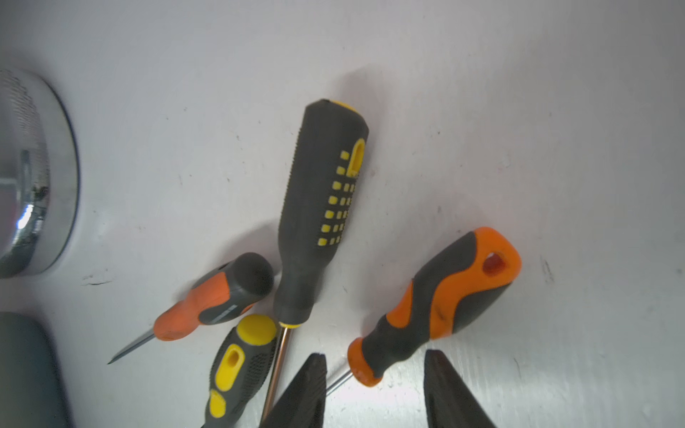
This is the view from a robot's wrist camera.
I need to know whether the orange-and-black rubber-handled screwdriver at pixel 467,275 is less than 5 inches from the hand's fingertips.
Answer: Yes.
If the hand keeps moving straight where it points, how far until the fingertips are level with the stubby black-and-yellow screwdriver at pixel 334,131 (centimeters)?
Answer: 3.0
